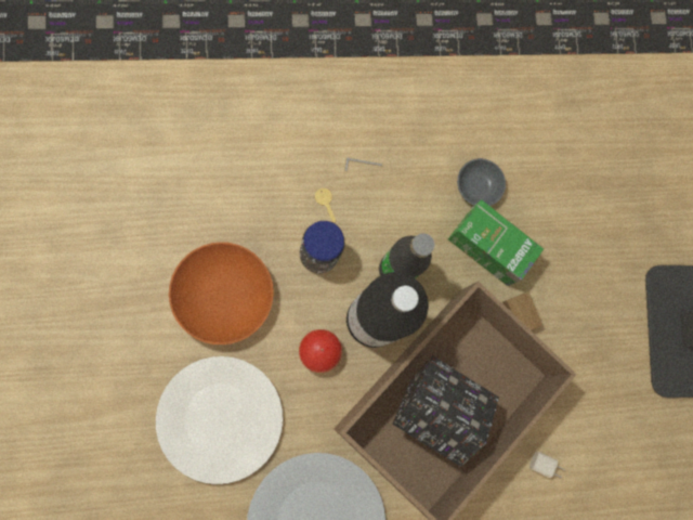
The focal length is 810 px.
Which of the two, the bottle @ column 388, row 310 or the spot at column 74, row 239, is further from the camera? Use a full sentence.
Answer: In terms of distance to the camera, between the bottle @ column 388, row 310 and the spot at column 74, row 239 the larger belongs to the spot at column 74, row 239.
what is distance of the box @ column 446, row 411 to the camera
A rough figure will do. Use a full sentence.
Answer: Seen from the camera, the box @ column 446, row 411 lies at a depth of 114 centimeters.
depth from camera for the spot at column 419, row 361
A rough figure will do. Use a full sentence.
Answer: Relative to the camera, the spot at column 419, row 361 sits at a depth of 128 centimeters.
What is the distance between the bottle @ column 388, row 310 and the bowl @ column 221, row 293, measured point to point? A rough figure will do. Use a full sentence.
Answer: Taking depth into account, the bottle @ column 388, row 310 and the bowl @ column 221, row 293 are 36 centimeters apart.
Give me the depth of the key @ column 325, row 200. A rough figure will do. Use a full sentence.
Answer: The range from the camera to the key @ column 325, row 200 is 131 centimeters.
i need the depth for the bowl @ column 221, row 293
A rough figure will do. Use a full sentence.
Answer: The bowl @ column 221, row 293 is at a depth of 127 centimeters.
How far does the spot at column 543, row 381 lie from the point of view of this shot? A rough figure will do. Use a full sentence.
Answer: The range from the camera to the spot at column 543, row 381 is 128 centimeters.
